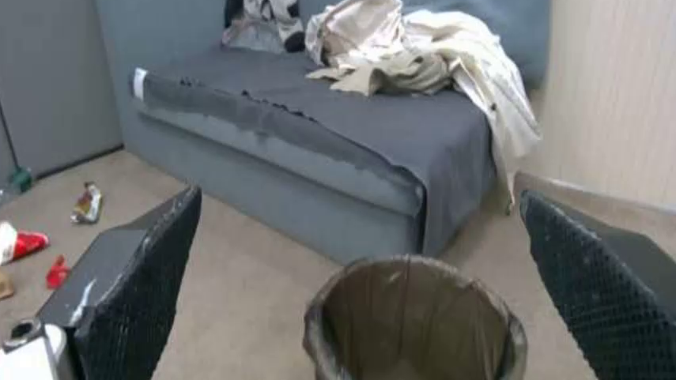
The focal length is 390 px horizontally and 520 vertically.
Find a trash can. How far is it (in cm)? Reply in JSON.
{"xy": [418, 351], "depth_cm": 59.3}
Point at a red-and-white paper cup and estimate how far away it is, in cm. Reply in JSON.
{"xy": [9, 242], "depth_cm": 107.5}
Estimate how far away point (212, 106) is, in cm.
117.7
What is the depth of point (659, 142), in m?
1.144
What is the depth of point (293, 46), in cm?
162.7
